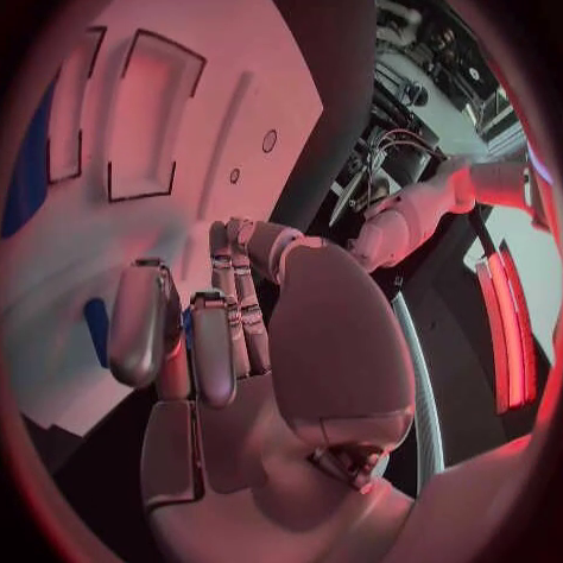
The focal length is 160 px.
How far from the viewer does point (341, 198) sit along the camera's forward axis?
1.343 meters

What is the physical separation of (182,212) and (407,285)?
10.618 ft

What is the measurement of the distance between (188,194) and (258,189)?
0.098 m

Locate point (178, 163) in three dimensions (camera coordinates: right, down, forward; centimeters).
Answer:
(-7.2, -6.7, 8.7)

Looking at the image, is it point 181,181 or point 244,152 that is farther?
point 244,152

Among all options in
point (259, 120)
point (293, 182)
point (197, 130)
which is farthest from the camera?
point (293, 182)

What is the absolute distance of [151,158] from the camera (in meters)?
0.059

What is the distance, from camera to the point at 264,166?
0.552 feet

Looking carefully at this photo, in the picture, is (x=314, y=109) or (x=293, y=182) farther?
(x=293, y=182)

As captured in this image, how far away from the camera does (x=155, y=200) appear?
87 millimetres

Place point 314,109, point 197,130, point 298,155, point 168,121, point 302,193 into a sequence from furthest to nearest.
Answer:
point 302,193 > point 298,155 > point 314,109 > point 197,130 > point 168,121

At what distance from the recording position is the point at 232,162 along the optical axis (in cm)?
12.5

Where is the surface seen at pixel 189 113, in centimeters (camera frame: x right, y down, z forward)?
(-5.7, -8.4, 6.8)

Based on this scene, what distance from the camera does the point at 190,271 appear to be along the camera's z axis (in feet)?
0.562

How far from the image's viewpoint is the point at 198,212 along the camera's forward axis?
0.133 meters

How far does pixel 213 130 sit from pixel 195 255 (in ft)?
0.356

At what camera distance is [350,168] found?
1.246 metres

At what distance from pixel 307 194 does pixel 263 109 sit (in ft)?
0.940

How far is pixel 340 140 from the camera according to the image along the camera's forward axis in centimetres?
33.4

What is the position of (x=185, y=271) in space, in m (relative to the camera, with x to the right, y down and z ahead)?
(-0.110, -0.009, 0.164)

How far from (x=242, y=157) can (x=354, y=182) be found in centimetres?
145.9

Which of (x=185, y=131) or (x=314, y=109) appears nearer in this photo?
(x=185, y=131)

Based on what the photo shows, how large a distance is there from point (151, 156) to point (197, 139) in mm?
42
